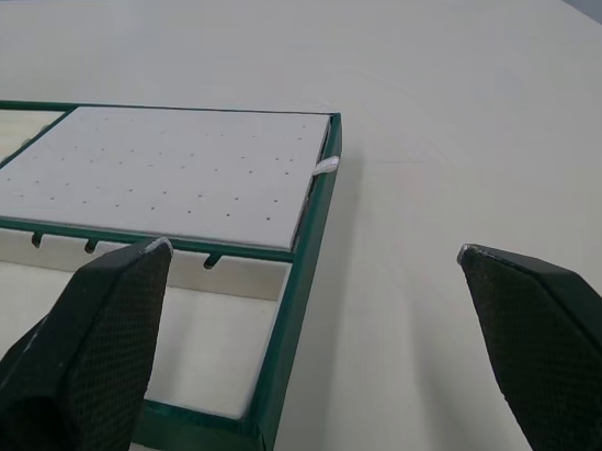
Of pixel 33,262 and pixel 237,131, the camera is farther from pixel 237,131.
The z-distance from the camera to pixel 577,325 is 0.07 m.
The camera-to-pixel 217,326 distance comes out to 0.14 m.
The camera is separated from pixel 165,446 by 0.11 m.
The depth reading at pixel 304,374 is 0.13 m.
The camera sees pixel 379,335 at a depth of 0.14 m.
